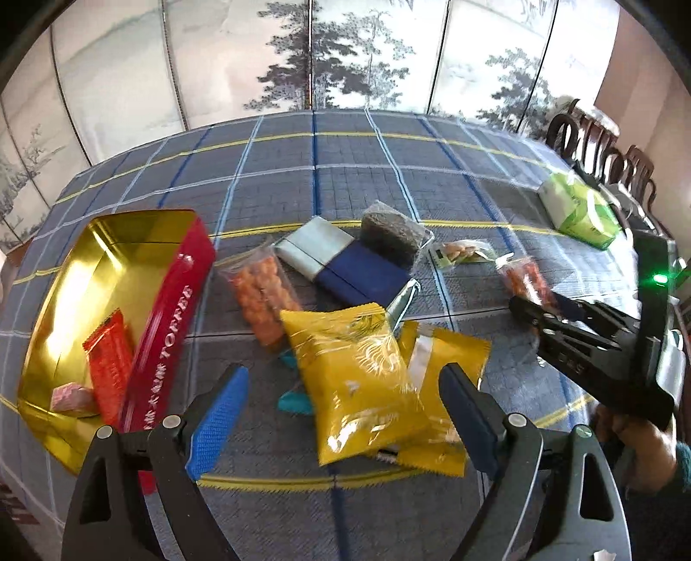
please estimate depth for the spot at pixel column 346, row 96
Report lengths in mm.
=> 768 mm
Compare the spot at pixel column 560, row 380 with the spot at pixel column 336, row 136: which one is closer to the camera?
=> the spot at pixel column 560, row 380
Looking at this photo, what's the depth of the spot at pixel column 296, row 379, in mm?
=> 174 mm
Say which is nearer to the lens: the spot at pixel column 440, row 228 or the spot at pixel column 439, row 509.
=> the spot at pixel column 439, row 509
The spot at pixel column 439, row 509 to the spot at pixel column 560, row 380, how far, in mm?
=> 157 mm
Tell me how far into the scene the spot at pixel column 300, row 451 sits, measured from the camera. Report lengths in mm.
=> 148 mm
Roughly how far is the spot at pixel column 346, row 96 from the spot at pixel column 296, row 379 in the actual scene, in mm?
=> 974 mm
